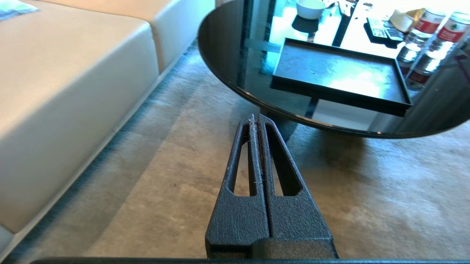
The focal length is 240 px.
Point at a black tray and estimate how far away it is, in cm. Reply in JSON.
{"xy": [332, 73], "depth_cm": 68.0}
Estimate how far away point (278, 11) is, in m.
0.993
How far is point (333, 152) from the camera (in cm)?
105.3
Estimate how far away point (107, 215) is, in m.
0.817
